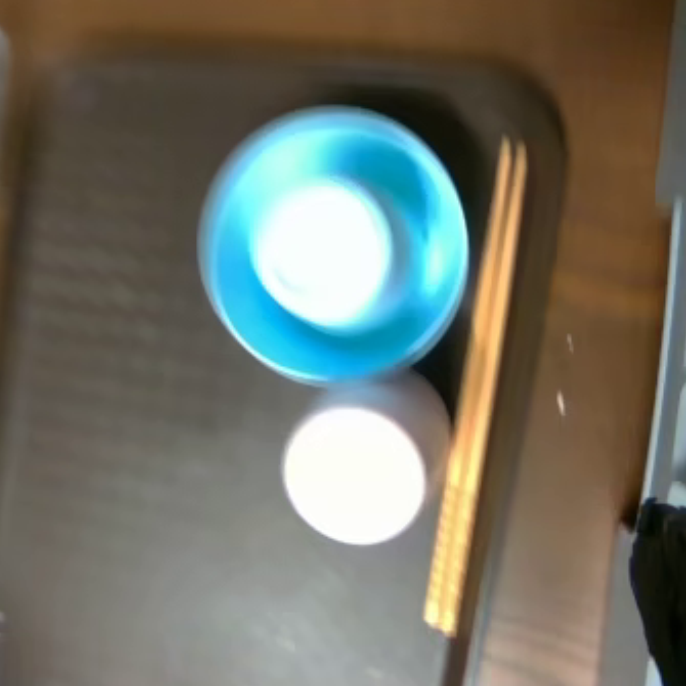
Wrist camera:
Give me the range from the camera to the white cup near [369, 439]. Give it in meters.
=> 0.256 meters
I'm about to grab the white cup near [369, 439]. How wide is it? Give it in meters.
=> 0.054 meters
Need depth of the bowl near [332, 226] from the camera. Give it in meters.
=> 0.255 meters
